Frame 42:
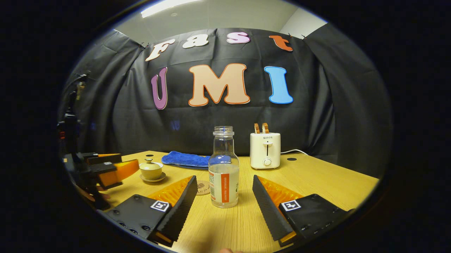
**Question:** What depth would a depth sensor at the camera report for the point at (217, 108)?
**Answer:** About 23.8 inches.

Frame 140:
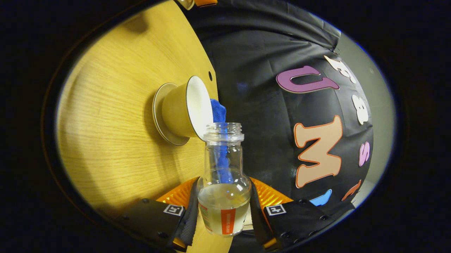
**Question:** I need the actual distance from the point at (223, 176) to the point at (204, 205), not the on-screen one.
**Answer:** Looks like 1.7 inches.

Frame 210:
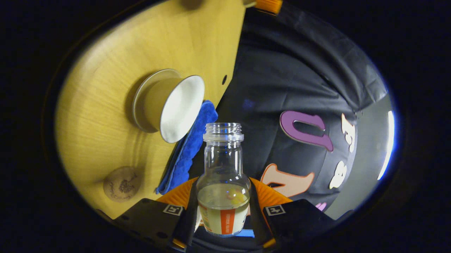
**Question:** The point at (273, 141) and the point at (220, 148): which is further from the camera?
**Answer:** It would be the point at (273, 141).

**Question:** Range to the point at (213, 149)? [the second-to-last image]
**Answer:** About 3.9 inches from the camera.

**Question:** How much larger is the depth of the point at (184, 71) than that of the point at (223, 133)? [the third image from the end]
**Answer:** 13.8 inches behind.

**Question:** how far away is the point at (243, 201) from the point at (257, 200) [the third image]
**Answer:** Roughly 0.5 inches in a straight line.

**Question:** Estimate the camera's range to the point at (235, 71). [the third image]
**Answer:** Approximately 21.7 inches.

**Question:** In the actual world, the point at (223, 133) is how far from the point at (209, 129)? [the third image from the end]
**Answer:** Straight line: 17.4 inches.

